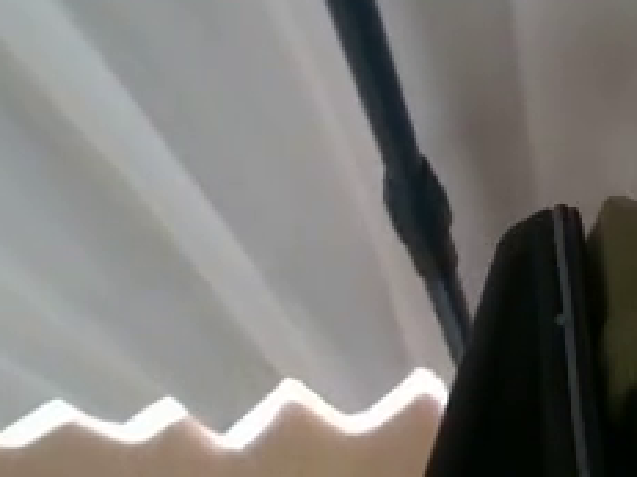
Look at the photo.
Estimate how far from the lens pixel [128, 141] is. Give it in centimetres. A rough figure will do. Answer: 79 centimetres from the camera.
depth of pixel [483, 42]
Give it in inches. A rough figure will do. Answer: That's 28 inches.
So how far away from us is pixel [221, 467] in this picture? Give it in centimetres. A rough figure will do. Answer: Depth: 139 centimetres.
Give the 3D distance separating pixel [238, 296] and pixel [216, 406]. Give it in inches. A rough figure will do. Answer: Around 13 inches.
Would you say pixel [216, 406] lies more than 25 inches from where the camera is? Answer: Yes.
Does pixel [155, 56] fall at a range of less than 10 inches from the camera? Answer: No.
